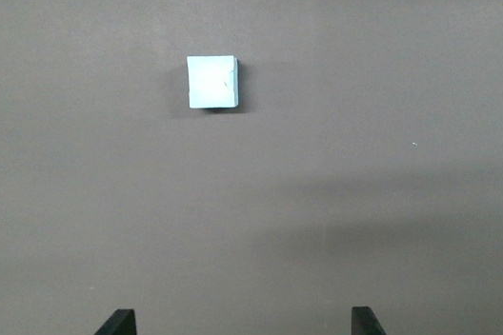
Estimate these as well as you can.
<question>Does the photo show a blue block?</question>
<answer>yes</answer>
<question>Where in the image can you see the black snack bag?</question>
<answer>black snack bag not found</answer>
